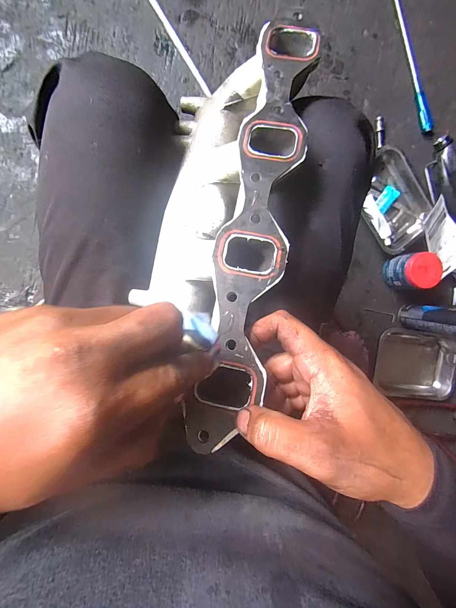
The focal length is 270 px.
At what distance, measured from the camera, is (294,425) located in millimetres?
169

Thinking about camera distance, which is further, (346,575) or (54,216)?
(54,216)

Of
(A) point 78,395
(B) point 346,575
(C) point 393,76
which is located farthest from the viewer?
(C) point 393,76

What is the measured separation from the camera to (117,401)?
11.9 cm

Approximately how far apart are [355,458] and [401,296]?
77.1 cm

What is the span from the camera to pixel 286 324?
211mm

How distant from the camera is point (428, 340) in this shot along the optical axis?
0.835m

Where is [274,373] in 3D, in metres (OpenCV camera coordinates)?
(0.041, 0.061, 0.239)

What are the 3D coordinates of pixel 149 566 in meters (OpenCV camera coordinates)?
(-0.044, 0.145, 0.153)

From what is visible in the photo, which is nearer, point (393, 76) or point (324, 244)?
point (324, 244)

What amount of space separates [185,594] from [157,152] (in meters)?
0.340

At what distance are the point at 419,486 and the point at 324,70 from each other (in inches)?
36.16

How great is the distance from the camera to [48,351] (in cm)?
11.3

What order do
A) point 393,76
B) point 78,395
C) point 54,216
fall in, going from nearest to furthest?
point 78,395
point 54,216
point 393,76

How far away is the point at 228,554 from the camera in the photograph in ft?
0.537

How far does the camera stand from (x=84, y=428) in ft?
0.357

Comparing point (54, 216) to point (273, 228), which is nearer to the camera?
point (273, 228)

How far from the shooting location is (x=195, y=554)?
0.162m

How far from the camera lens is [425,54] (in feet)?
2.431

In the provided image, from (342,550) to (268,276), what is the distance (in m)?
0.196

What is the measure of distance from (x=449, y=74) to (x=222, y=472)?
1.153 m

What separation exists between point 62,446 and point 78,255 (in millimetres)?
216

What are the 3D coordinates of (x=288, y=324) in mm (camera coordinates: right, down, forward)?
(47, 15, 211)
